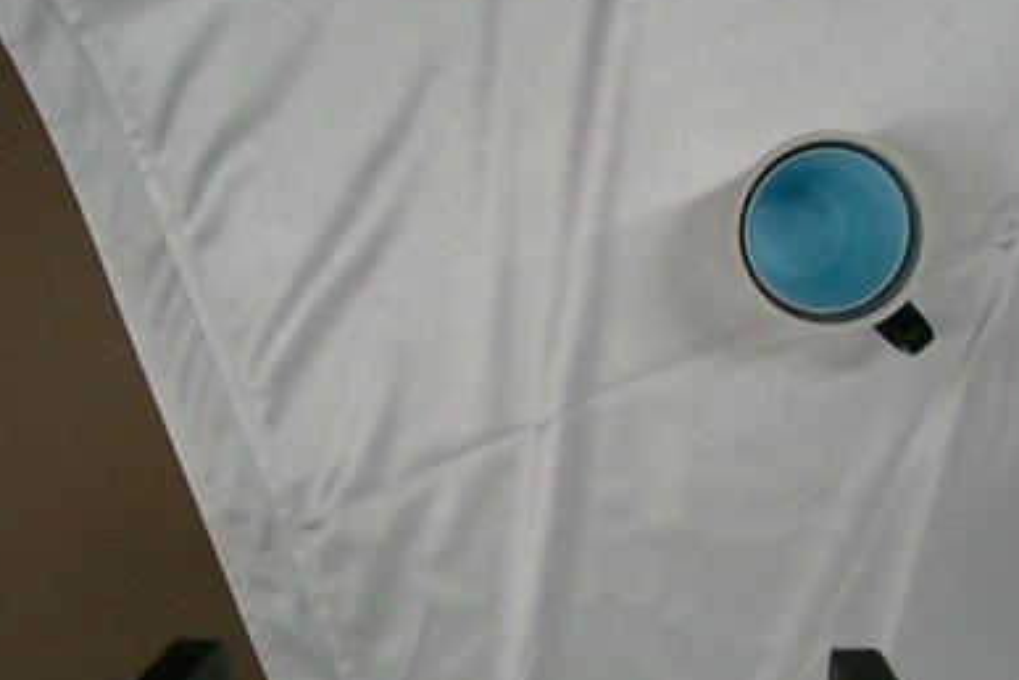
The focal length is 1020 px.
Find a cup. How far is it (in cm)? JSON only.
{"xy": [830, 230], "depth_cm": 54.7}
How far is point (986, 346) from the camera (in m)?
0.56
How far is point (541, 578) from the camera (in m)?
0.58
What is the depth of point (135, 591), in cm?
59.7
